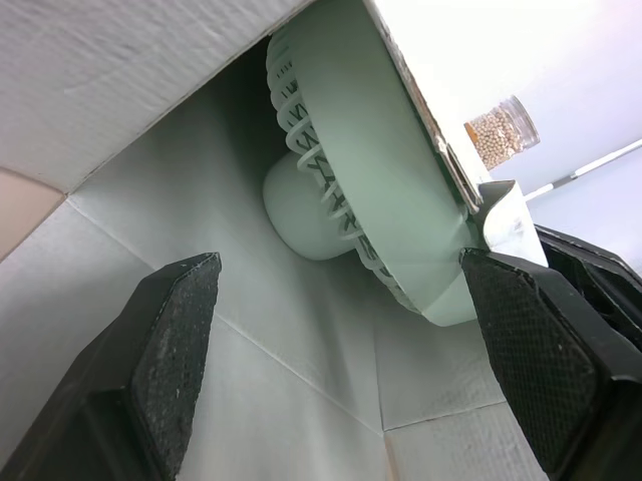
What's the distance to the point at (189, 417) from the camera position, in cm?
Approx. 7.5 centimetres
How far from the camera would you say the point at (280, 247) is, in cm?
Approx. 18.7 centimetres
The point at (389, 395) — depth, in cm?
Approx. 19.7 centimetres
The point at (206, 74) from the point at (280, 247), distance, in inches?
Approx. 4.7 inches
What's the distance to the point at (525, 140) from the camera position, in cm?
Approx. 40.7 centimetres
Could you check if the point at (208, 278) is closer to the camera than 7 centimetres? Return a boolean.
False
